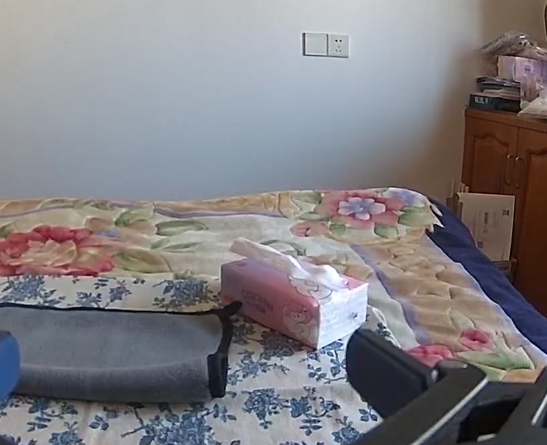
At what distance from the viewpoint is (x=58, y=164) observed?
69.89 inches

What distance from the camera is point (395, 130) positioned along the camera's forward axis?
74.58 inches

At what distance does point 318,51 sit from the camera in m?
1.777

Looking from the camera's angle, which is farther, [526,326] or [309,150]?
[309,150]

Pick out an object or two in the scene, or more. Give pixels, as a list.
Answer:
- folded grey towel (116, 355)

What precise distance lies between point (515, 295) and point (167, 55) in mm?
1442

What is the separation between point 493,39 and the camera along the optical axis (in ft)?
6.002

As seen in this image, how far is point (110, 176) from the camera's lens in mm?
1815

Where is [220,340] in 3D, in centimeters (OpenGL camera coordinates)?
(-5.3, -12.4, -50.9)

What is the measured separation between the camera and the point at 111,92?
5.668ft

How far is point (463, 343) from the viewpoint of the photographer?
0.578 m

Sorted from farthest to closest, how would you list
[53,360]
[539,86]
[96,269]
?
[539,86] → [96,269] → [53,360]

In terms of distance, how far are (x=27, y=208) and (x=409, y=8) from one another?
155.0cm

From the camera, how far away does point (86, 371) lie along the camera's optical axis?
0.400m

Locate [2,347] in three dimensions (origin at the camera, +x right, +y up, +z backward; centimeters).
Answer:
(-6.3, -3.0, -10.3)

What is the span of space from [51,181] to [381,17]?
1434 millimetres

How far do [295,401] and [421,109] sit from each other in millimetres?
1680

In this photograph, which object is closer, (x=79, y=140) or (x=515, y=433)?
(x=515, y=433)
